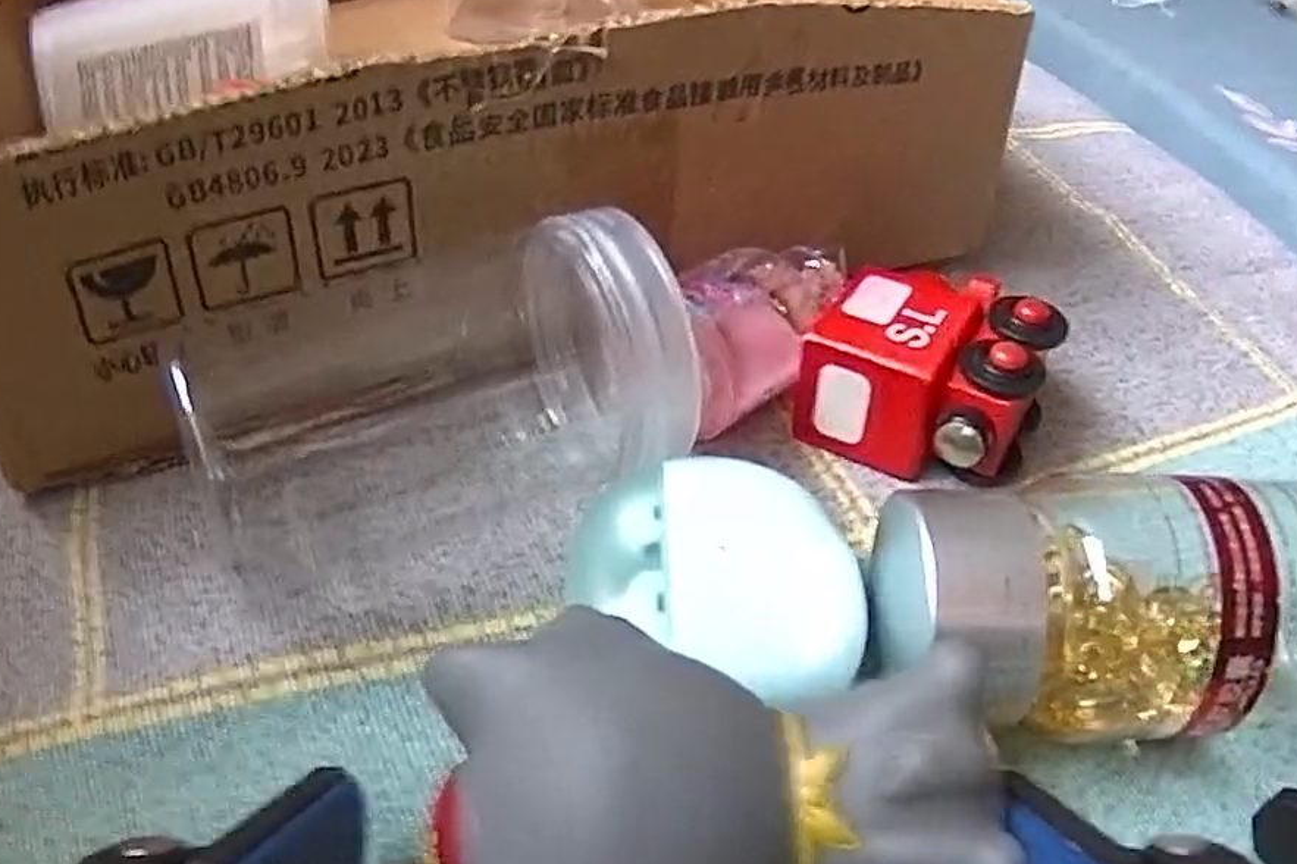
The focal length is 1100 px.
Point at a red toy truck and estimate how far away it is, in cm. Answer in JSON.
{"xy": [915, 371], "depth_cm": 21.4}
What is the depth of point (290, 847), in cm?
11.4
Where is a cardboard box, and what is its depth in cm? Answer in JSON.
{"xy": [817, 85], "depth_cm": 22.4}
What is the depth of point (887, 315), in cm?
22.8
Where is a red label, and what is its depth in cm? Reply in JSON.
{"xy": [1234, 523], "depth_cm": 16.4}
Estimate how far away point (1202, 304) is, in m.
0.30
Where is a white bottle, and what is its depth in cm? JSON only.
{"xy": [140, 52], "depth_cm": 24.8}
